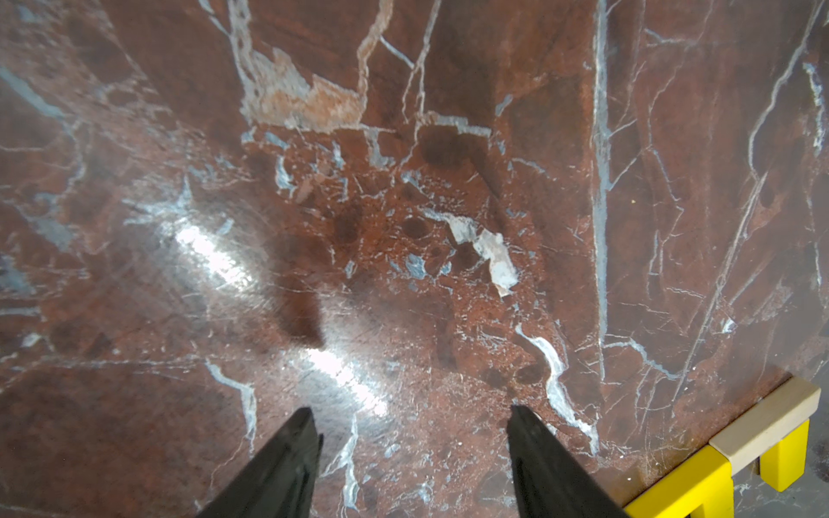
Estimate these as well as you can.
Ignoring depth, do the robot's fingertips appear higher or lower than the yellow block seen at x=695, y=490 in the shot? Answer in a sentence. The robot's fingertips are higher in the shot.
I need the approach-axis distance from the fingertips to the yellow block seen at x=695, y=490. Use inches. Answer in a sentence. Measured along the approach axis, the fingertips are short of the yellow block seen at x=695, y=490 by 2.3 in.
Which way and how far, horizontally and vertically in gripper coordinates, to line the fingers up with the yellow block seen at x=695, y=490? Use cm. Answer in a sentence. In the tool frame, pointing the fingers straight at the yellow block seen at x=695, y=490 calls for a shift of 21.2 cm to the right and 15.6 cm down.
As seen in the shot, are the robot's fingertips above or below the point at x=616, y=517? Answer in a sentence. The robot's fingertips appear above the point at x=616, y=517 in the shot.
